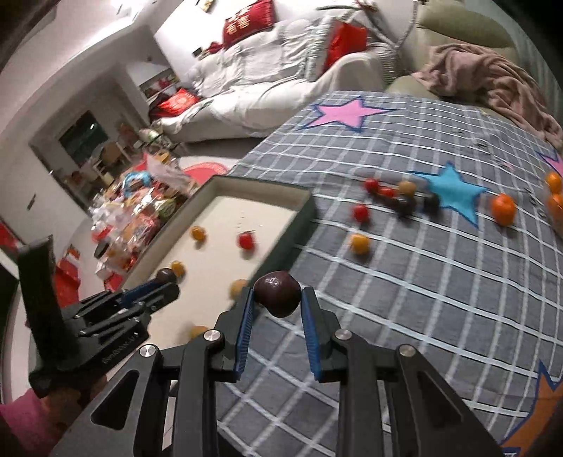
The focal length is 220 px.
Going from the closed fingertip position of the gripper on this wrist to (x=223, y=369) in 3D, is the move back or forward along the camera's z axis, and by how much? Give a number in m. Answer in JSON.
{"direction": "back", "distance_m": 0.063}

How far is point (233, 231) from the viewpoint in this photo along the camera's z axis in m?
0.305

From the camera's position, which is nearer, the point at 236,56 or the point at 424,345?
the point at 424,345

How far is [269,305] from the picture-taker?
0.115 m

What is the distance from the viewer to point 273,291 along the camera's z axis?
11.5 centimetres

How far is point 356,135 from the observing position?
0.358 meters

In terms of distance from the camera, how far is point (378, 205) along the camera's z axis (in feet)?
0.811

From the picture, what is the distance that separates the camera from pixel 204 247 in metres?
0.308

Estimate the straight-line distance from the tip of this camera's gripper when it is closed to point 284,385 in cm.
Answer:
10.2

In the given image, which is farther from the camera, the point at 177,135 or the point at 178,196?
the point at 177,135

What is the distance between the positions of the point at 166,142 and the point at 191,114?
2.345 feet

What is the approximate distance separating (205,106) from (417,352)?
2112 millimetres

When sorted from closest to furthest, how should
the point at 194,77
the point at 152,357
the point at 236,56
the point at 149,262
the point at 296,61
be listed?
the point at 152,357, the point at 149,262, the point at 296,61, the point at 236,56, the point at 194,77

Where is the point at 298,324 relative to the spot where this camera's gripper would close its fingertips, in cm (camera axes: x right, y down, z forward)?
(2.0, 4.5, 6.9)

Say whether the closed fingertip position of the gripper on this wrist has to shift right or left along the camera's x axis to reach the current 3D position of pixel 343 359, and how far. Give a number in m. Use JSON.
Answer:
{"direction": "right", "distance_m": 0.024}

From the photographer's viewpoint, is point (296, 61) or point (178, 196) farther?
point (296, 61)

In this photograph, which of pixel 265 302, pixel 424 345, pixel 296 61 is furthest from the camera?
pixel 296 61

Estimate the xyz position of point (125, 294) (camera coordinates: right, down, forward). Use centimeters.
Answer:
(-15.2, 5.4, 17.7)

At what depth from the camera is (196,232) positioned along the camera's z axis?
12.07 inches

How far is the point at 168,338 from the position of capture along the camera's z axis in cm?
23.2

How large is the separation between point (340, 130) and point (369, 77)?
1.911 ft

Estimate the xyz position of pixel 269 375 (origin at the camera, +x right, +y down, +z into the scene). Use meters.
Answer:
(-0.007, 0.128, 0.175)

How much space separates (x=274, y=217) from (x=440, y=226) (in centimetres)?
21.4

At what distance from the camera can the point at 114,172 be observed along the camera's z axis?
12.373 feet

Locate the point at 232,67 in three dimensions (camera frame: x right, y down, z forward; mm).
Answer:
(-443, -1743, 1636)

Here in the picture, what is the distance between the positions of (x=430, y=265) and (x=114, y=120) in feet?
18.775

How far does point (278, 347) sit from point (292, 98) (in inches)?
47.06
